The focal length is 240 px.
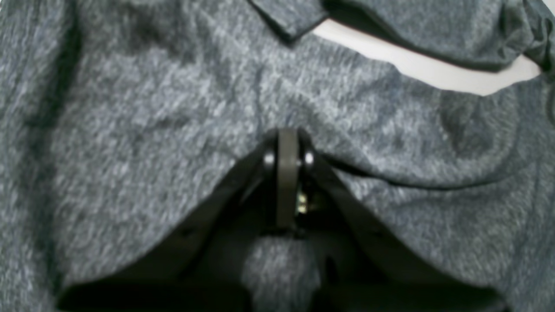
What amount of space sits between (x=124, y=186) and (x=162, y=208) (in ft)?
0.068

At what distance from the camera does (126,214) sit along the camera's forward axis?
0.111 m

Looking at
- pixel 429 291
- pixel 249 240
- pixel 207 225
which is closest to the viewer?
pixel 429 291

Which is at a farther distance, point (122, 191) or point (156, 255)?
point (122, 191)

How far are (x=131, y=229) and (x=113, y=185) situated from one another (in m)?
0.023

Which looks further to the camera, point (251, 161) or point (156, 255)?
point (251, 161)

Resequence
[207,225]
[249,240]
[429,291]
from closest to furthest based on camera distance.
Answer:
[429,291] → [207,225] → [249,240]

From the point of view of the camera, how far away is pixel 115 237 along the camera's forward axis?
10.8 cm

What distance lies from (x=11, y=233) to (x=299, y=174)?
0.389 feet

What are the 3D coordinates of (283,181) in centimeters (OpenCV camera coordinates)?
(0.1, 0.9, 9.6)

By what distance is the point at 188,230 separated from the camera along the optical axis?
0.207 ft

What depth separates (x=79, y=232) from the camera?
4.14 inches

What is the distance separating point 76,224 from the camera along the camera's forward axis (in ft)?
0.346

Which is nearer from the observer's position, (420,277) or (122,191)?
(420,277)

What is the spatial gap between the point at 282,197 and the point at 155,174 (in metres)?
0.067

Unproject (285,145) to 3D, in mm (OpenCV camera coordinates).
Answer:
(1, -5, 99)

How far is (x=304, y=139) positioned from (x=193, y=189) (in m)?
0.061

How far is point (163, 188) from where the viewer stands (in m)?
0.116

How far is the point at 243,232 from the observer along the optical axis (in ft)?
0.276

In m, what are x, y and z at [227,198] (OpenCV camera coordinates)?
(-0.017, 0.013, 0.075)

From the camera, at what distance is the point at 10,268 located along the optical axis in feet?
0.298

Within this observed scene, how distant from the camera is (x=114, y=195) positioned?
0.111 meters

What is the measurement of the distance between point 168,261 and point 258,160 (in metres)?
0.050
